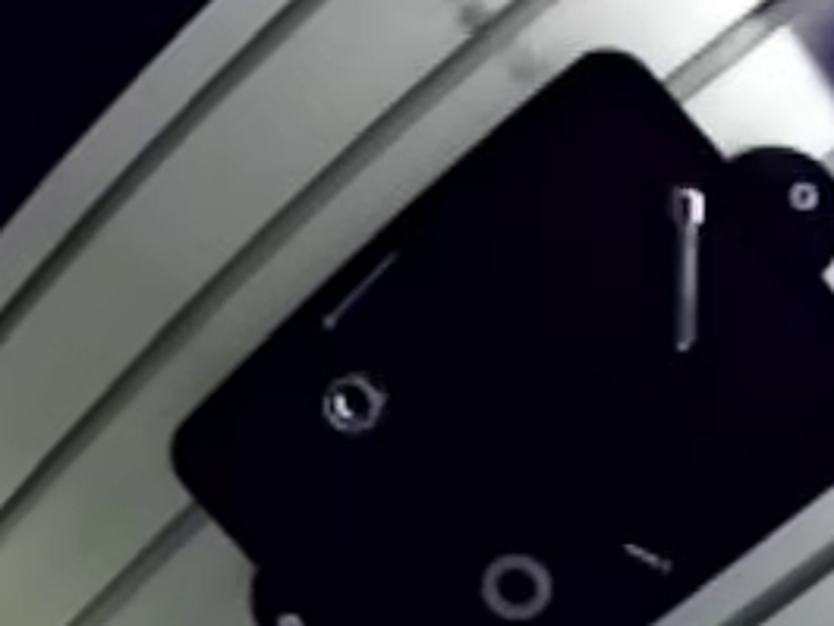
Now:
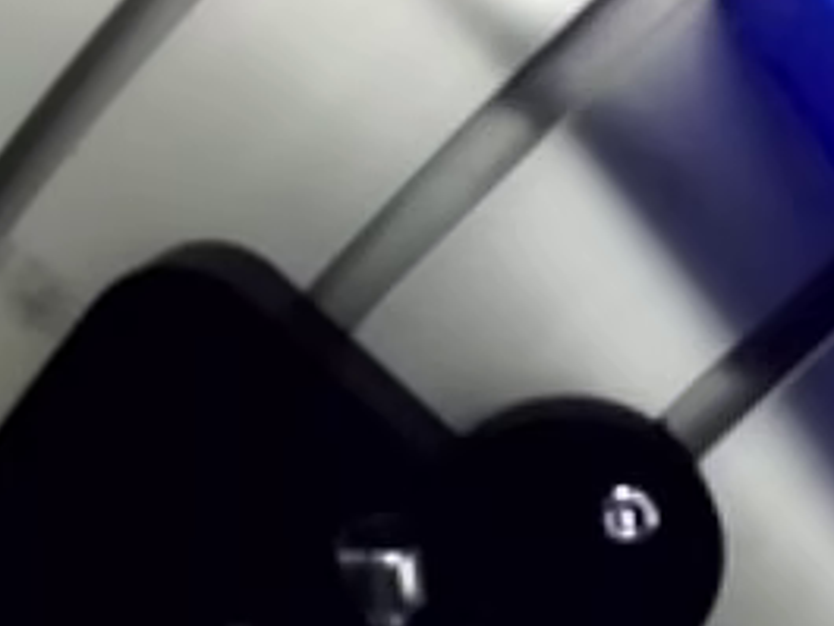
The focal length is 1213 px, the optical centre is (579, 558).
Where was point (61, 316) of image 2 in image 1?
[537, 77]
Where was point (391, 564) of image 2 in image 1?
[692, 196]
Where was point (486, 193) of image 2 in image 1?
[747, 53]
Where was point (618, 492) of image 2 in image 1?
[800, 186]
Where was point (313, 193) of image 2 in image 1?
[670, 39]
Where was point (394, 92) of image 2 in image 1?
[713, 0]
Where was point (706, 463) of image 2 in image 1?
out of view
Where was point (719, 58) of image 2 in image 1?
out of view
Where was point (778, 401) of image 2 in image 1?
out of view
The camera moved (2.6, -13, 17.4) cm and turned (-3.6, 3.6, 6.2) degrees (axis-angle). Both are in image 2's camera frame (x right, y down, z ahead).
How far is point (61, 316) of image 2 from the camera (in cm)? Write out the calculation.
Same point in image 1: (537, 77)
Lens distortion: too large to triangulate
Depth ≈ 16.7 cm
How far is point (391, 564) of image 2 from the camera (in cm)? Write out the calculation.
Same point in image 1: (692, 196)
Lens distortion: too large to triangulate
Depth ≈ 16.5 cm
